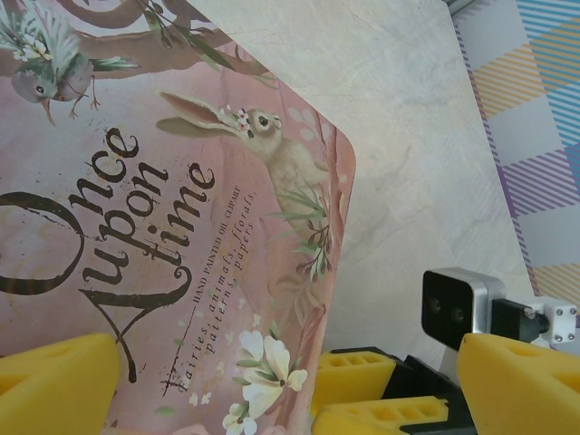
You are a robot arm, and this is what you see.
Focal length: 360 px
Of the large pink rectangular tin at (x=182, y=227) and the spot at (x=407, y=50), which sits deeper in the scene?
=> spot at (x=407, y=50)
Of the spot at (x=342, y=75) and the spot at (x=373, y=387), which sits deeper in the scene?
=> spot at (x=342, y=75)
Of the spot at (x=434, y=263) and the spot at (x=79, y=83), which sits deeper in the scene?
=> spot at (x=434, y=263)
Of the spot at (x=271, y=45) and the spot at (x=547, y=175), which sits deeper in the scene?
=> spot at (x=547, y=175)
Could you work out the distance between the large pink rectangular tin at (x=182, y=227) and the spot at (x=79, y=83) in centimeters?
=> 5.4
